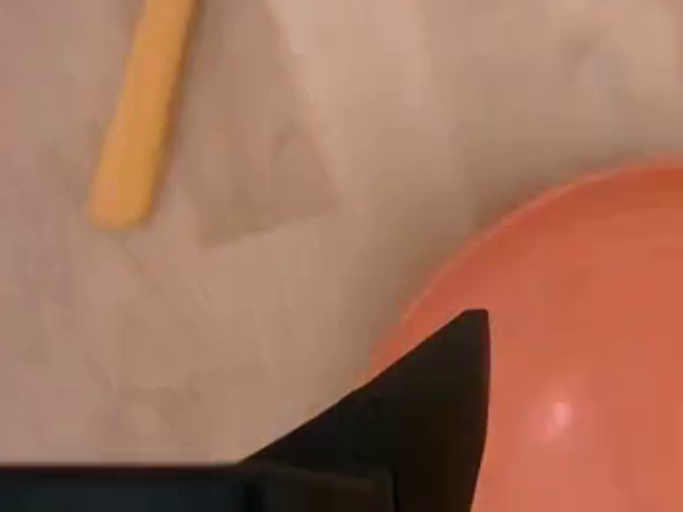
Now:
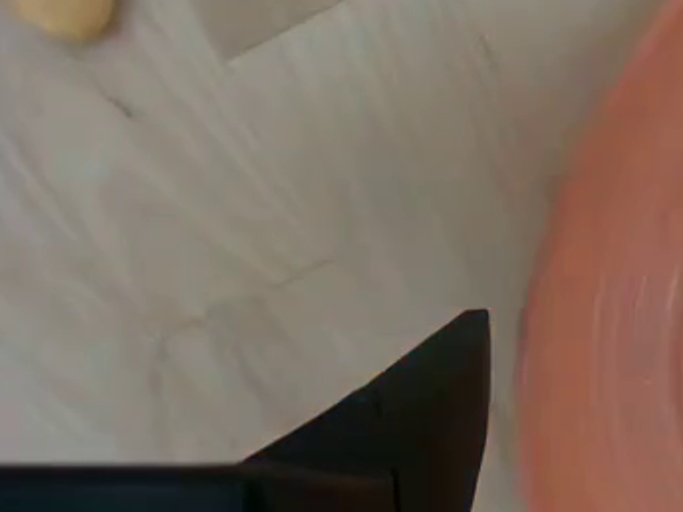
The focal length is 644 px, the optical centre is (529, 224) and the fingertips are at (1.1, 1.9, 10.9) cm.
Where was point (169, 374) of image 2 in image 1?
[124, 423]
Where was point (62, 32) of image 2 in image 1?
[112, 221]
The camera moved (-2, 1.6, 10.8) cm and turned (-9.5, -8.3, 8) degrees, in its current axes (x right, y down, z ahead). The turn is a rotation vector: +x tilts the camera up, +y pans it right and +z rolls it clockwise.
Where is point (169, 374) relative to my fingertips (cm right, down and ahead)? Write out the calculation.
Same point in image 1: (124, 423)
Lens distortion: small
With the camera's turn undone = (124, 423) rotated by (9.5, 8.3, -8) degrees = (277, 343)
Disparity in x = 277 - 169 = 108 px
Pixels from centre = 277 - 529 = -252 px
Depth = (focal length * move right - pixels from centre * move ahead) / disparity = (644 * (-2) - (-252) * 10.8) / 108 = (-1288 - (-2721.6)) / 108 = 1433.6 / 108 = 13.3 cm
Right of the camera = (x - centre x) * depth / focal length = (169 - 529) * 13.3 / 644 = -7.4 cm
Down from the camera = (y - centre y) * depth / focal length = (374 - 224) * 13.3 / 644 = 3.1 cm
Offset = (right, down, depth) - fingertips = (-7.4, 3.1, 13.3) - (1.1, 1.9, 10.9) = (-8.5, 1.2, 2.4) cm
Between the fingers? no
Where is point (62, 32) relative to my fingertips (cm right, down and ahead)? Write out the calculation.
Same point in image 1: (112, 221)
Lens distortion: small
With the camera's turn undone = (112, 221) rotated by (9.5, 8.3, -8) degrees = (227, 166)
Disparity in x = 227 - 62 = 165 px
Pixels from centre = 227 - 529 = -302 px
Depth = (focal length * move right - pixels from centre * move ahead) / disparity = (644 * (-2) - (-302) * 10.8) / 165 = (-1288 - (-3261.6)) / 165 = 1973.6 / 165 = 12.0 cm
Right of the camera = (x - centre x) * depth / focal length = (62 - 529) * 12.0 / 644 = -8.7 cm
Down from the camera = (y - centre y) * depth / focal length = (32 - 224) * 12.0 / 644 = -3.6 cm
Offset = (right, down, depth) - fingertips = (-8.7, -3.6, 12.0) - (1.1, 1.9, 10.9) = (-9.8, -5.5, 1.1) cm
Between the fingers? no
